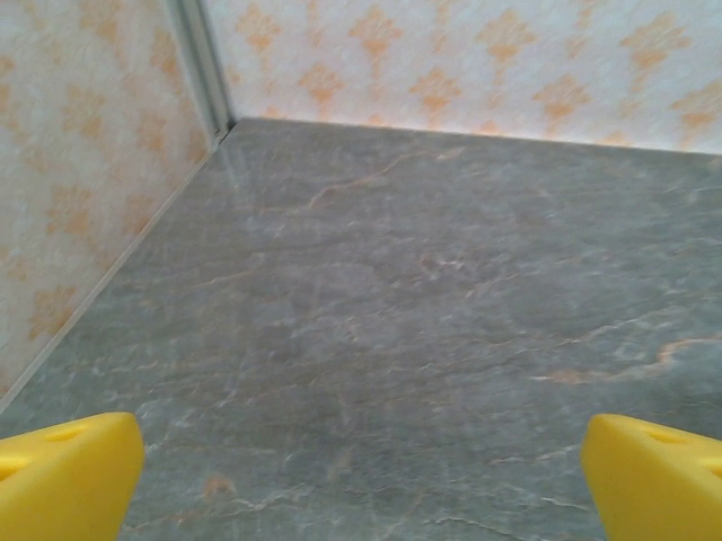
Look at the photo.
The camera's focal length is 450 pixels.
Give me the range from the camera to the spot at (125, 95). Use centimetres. 45.8cm
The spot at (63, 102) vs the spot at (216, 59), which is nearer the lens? The spot at (63, 102)
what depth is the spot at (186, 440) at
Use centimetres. 28.9cm
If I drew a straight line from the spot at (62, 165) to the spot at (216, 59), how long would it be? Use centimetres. 25.0cm
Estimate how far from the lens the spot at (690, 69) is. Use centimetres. 44.7cm
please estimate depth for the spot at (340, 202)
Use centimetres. 44.9cm
